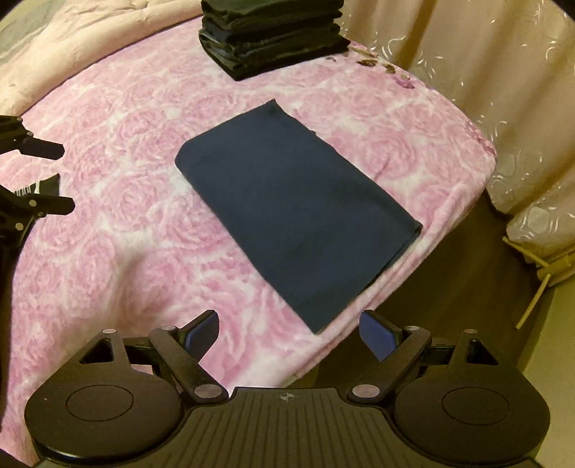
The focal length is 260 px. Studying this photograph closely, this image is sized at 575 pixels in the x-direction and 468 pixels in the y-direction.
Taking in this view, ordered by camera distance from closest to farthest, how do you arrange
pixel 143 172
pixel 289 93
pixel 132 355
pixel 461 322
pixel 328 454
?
pixel 328 454 < pixel 132 355 < pixel 143 172 < pixel 289 93 < pixel 461 322

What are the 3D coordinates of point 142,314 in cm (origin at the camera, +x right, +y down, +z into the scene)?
(-19.8, 9.2, 34.0)

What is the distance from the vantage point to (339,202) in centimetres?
39.7

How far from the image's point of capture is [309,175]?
41.2cm

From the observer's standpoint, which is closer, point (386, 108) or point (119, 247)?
point (119, 247)

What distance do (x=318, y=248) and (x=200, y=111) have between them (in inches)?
15.24

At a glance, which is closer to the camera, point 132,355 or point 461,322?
point 132,355

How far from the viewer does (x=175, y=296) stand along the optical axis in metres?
0.352

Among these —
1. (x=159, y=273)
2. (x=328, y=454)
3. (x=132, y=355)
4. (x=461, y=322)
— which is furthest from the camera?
(x=461, y=322)

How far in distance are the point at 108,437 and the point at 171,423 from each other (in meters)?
0.015

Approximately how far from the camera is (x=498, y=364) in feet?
0.185

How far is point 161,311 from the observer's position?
34.2 cm

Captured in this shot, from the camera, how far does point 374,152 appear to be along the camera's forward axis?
0.453 metres

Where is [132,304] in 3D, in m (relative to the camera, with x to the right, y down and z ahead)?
(-0.217, 0.079, 0.345)

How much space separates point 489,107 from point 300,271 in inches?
44.02

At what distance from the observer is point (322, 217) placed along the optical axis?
384mm

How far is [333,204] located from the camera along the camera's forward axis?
1.292ft

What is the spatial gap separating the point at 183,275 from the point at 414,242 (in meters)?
0.349

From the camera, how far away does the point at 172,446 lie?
0.039m

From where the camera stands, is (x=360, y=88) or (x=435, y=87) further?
(x=435, y=87)

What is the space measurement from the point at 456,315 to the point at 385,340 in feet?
3.516

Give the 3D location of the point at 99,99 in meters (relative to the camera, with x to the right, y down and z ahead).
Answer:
(-0.496, -0.407, 0.521)

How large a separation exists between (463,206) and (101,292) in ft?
2.113
